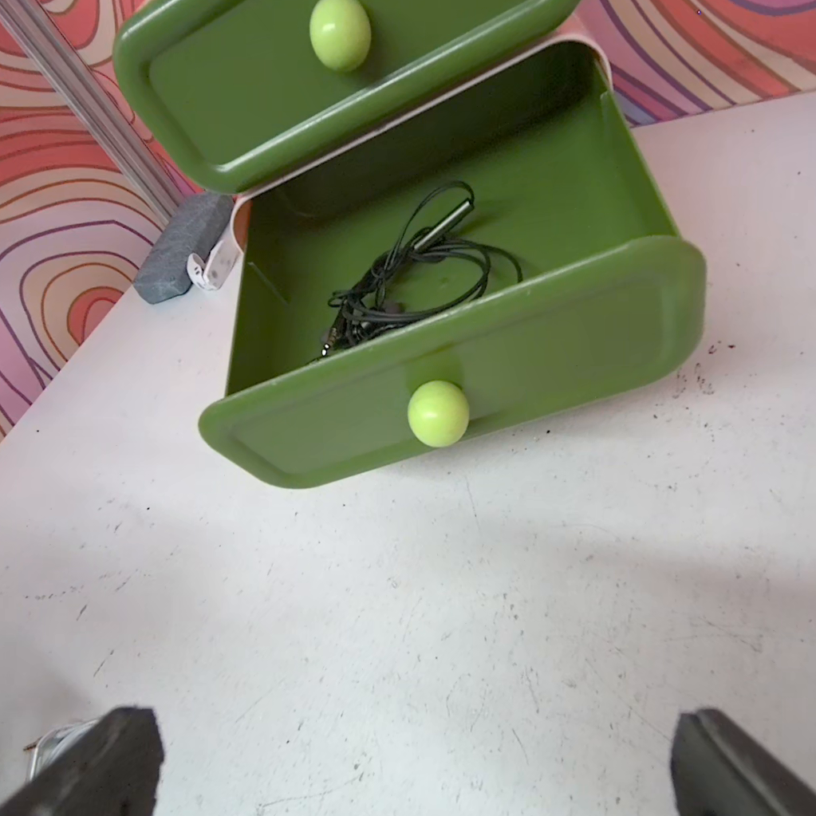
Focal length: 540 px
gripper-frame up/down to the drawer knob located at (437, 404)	up: 0.4 cm
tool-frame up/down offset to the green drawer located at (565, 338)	up: 2.9 cm
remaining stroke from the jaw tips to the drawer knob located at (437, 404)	13.0 cm
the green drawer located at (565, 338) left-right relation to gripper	right
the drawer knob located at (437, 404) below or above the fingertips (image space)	above
